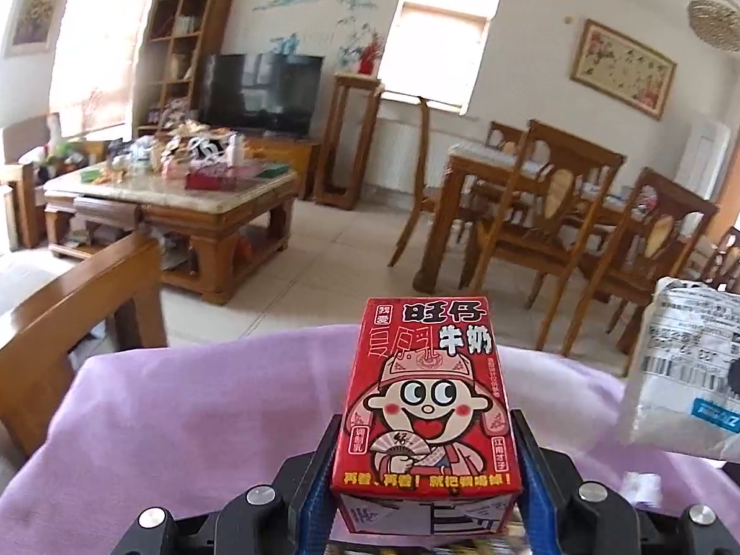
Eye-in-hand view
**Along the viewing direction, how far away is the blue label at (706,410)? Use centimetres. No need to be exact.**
~14 cm

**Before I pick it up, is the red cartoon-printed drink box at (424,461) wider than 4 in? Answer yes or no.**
No

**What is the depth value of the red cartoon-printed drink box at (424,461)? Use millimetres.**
~92 mm

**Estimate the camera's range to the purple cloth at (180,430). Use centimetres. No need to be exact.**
~20 cm

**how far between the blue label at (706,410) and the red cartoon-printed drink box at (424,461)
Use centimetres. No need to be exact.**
~14 cm

